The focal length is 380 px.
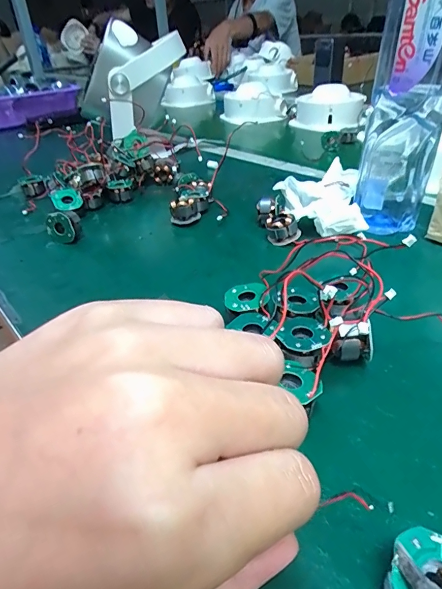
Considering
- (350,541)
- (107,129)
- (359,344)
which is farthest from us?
(107,129)

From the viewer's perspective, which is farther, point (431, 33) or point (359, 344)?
point (431, 33)

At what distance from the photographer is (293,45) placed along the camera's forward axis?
160.5 cm

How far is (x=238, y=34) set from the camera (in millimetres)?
1258

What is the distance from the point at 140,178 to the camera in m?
0.51

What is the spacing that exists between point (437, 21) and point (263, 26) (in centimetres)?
131.1

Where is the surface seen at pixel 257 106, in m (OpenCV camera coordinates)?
(0.076, -0.393, 0.805)

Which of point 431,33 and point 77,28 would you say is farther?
point 77,28

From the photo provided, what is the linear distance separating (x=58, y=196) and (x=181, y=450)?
1.400 feet

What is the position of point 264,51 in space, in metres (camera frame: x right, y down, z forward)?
(0.129, -0.725, 1.145)

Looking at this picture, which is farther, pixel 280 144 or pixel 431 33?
pixel 280 144

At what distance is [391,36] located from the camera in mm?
295

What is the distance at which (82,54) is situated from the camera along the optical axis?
1.77 metres

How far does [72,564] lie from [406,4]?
36.4cm

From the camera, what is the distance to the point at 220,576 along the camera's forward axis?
0.07m

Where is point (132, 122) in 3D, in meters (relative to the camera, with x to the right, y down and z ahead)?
(-0.130, -0.255, 0.569)

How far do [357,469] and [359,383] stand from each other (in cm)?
5.4

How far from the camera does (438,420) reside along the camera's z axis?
0.20 metres

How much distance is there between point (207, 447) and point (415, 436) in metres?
0.16

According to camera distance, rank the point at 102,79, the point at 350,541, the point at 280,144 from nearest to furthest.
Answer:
the point at 350,541, the point at 102,79, the point at 280,144

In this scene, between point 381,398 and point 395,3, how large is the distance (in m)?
0.29

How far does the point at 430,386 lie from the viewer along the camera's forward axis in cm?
21.8

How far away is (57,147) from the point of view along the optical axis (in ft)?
1.85
